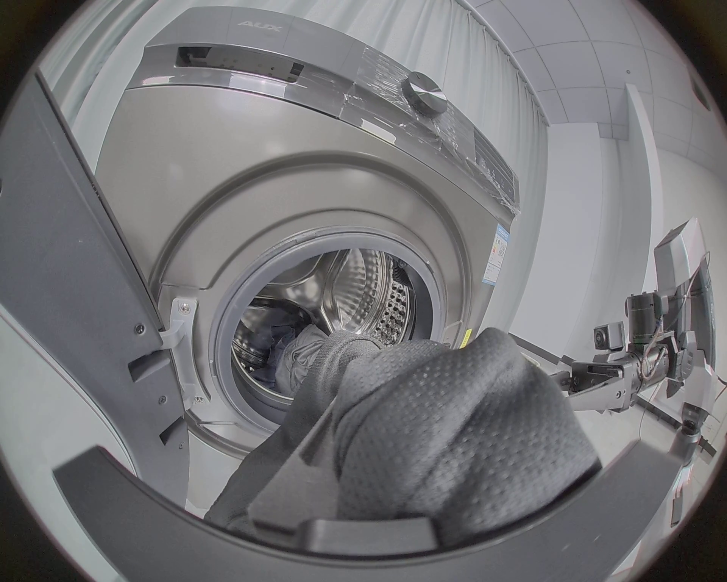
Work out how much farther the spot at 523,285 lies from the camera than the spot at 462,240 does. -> 157.5 cm
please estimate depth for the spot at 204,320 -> 15.1 cm
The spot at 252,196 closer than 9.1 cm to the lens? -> No
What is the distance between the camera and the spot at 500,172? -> 25.8 cm
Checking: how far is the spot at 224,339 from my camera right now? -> 16.3 cm
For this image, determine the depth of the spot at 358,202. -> 18.6 cm
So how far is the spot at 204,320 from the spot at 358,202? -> 18.7 cm
